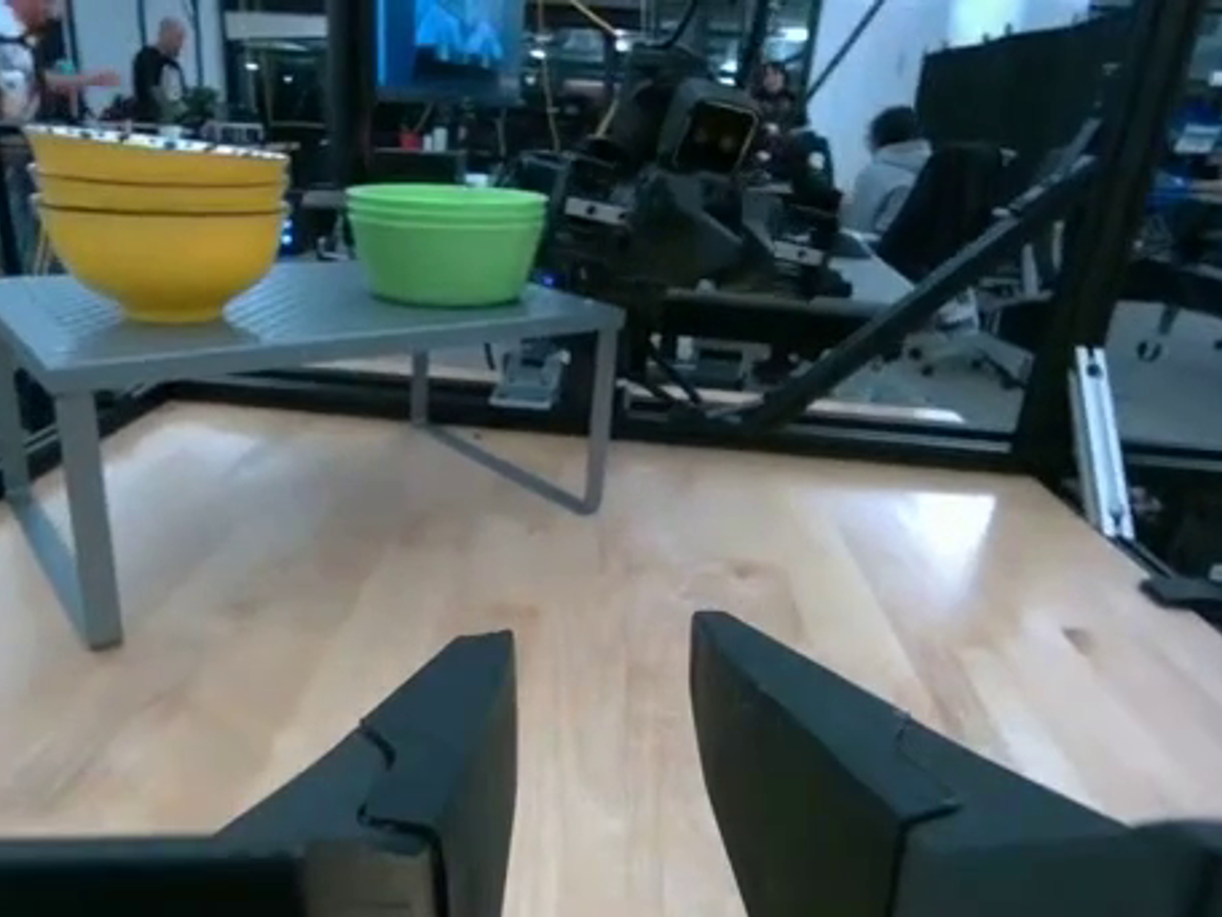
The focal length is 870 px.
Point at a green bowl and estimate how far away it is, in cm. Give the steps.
Position in the image: (443, 266)
Endpoints: (361, 260), (533, 265)
Size in the image = √((533 − 361)² + (265 − 260)²) = 172 px
True size ≈ 9.7 cm
Distance from the camera = focal length × true size / size in the image = 870 × 9.7 / 172 = 49.1 cm
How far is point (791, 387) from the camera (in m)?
0.671
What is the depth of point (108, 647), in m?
0.397
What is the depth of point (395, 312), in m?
0.474
